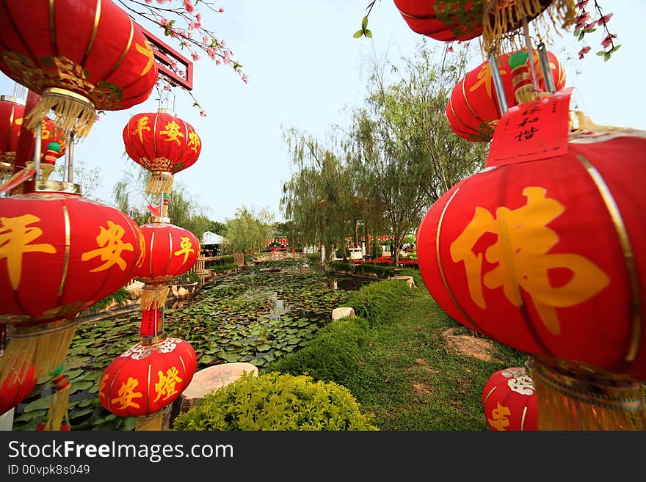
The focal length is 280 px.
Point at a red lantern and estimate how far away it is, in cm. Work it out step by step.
Pixel: (483, 97)
Edge pixels: (449, 122), (555, 56)
Size in pixels = sqrt((555 - 449)^2 + (122 - 56)^2) = 125 px
Actual size ≈ 37.3 cm
Depth = focal length * actual size / size in pixels = 280 * 37.3 / 125 = 83.6 cm
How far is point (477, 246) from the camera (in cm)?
42.5
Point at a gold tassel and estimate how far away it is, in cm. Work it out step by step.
Pixel: (64, 111)
Edge pixels: (34, 107), (95, 116)
Size in pixels = sqrt((95 - 34)^2 + (116 - 107)^2) = 62 px
Actual size ≈ 15.0 cm
Depth = focal length * actual size / size in pixels = 280 * 15.0 / 62 = 67.7 cm
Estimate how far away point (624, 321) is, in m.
0.354
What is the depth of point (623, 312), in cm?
35.2
